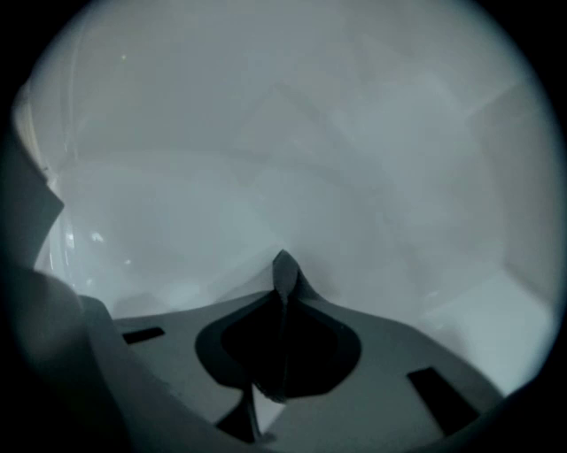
- Can you tell if pixel (193, 326) is more than 0.019 meters away from the camera?
- Yes
- Along the viewing direction, how far away is pixel (393, 321) (m)? No need to be exact.
- 0.05 meters
- Say the depth of pixel (337, 310). (in m) No need to be exact.
- 0.07 meters
- distance camera pixel (206, 318)
(in m) No need to be exact.
- 0.06 meters
- Does pixel (240, 304) fall at a range of less than 0.1 meters from the camera?
- Yes
- Distance from pixel (240, 304) to pixel (393, 321) (m)? No need to be exact.
- 0.09 meters
